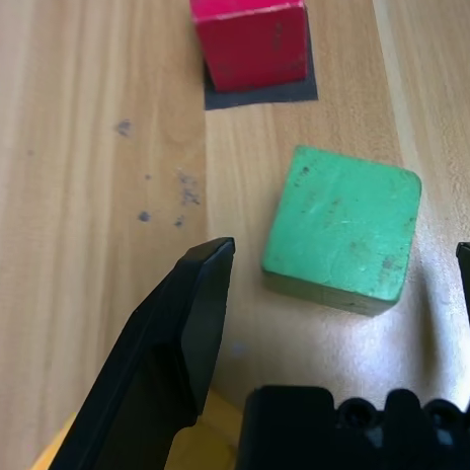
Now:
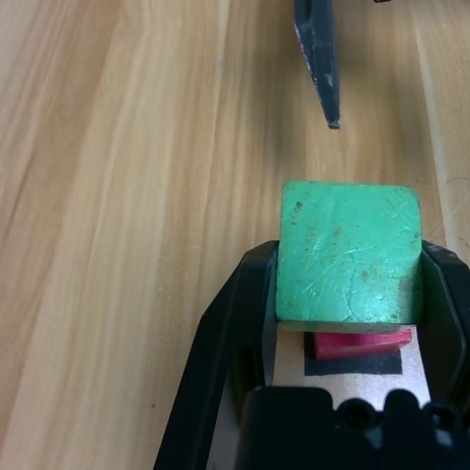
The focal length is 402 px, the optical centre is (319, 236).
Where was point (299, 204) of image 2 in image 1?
moved
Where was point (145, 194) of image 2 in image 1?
out of view
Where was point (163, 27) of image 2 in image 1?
out of view
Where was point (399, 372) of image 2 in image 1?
[310, 97]
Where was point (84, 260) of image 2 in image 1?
out of view
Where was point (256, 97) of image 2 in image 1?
out of view
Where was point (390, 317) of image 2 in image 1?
moved
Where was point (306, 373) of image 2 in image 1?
[202, 108]
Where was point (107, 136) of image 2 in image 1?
out of view
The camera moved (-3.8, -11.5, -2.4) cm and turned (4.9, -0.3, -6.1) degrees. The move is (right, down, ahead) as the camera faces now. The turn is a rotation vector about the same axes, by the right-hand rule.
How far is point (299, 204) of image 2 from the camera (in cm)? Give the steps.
Same point in image 1: it moved, so can't triangulate
Depth by eye ≈ 11.3 cm
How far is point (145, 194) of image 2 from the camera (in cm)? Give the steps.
Same point in image 1: out of view, so can't triangulate
Depth by eye ≈ 24.0 cm
